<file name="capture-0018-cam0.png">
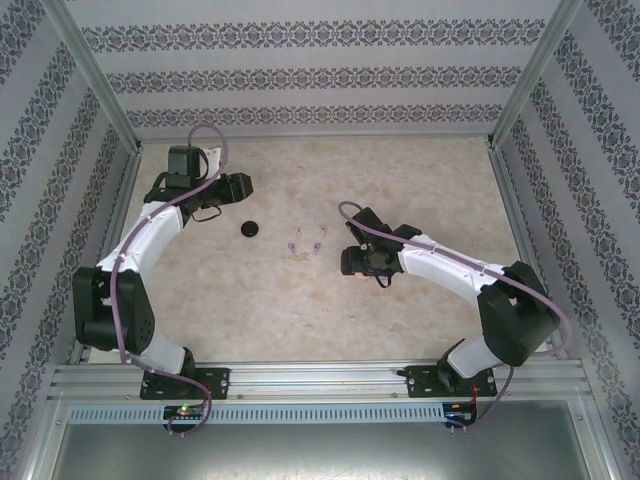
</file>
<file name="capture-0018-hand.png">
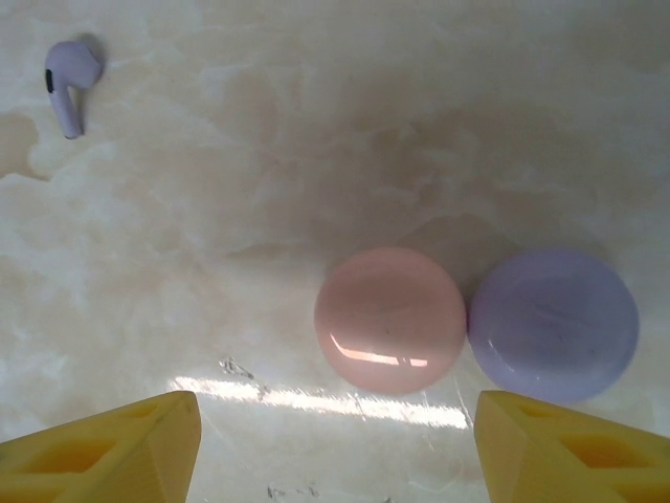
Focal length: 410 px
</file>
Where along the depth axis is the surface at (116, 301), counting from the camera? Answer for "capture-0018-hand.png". 6.4 inches.
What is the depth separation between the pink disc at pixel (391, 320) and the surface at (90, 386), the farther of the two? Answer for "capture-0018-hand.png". 1.7 inches.
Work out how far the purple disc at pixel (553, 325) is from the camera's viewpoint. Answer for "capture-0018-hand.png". 4.7 inches.
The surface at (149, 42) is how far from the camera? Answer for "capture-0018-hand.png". 5.8 inches.
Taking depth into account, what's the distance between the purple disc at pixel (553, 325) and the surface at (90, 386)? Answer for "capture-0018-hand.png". 7.0 inches.
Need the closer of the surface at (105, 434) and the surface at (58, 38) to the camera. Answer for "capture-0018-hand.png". The surface at (105, 434).
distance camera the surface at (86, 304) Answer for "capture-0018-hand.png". 6.5 inches.
